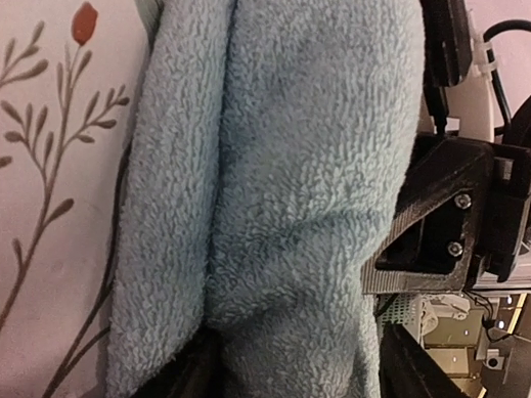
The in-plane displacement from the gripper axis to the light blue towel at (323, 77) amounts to 0.6 cm right and 7.1 cm up.
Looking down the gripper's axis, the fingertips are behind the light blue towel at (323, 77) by 2.0 cm.
